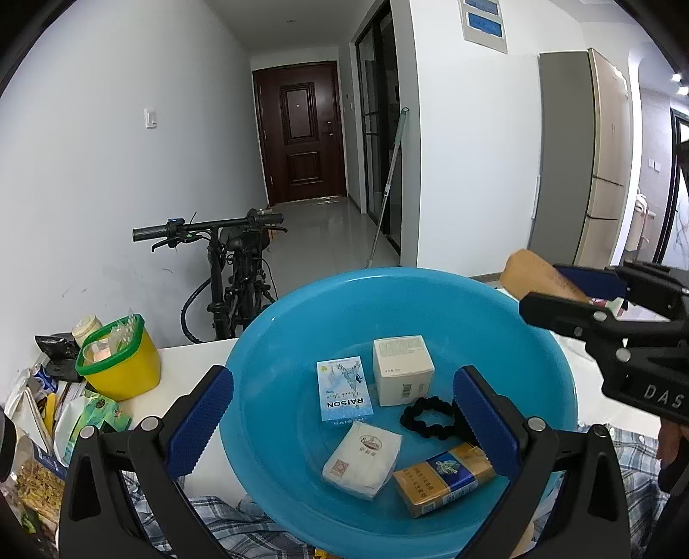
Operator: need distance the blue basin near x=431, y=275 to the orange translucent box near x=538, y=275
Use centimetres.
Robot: 23.4 centimetres
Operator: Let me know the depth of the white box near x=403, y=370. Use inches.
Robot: 10.3 inches
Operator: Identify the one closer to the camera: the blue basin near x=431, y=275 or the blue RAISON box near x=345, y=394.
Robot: The blue RAISON box
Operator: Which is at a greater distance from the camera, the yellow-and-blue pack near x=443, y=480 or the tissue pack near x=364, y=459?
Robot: The tissue pack
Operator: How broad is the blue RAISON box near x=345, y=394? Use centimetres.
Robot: 5.6 centimetres
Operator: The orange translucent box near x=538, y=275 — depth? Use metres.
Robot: 0.118 metres
